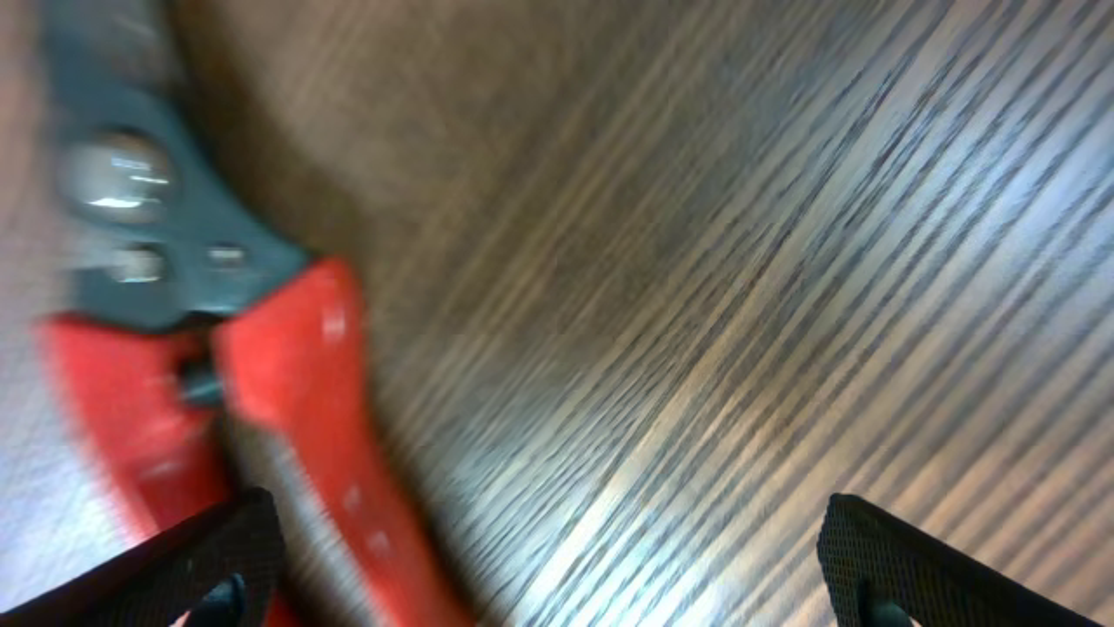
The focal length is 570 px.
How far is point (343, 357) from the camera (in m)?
0.09
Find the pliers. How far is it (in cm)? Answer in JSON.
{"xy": [180, 262], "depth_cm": 8.9}
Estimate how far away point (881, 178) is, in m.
0.10
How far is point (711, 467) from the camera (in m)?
0.11
